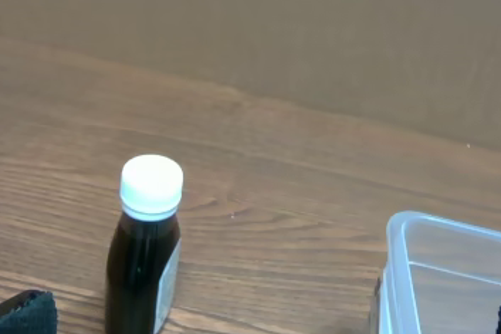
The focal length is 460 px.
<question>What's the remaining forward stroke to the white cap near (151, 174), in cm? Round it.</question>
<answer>13 cm</answer>
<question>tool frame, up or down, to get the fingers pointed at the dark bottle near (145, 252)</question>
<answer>down</answer>
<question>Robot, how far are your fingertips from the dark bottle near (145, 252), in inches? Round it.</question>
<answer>6 in</answer>
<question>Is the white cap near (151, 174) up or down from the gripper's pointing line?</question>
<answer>down</answer>
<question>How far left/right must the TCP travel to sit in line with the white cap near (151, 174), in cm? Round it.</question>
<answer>left: 6 cm</answer>
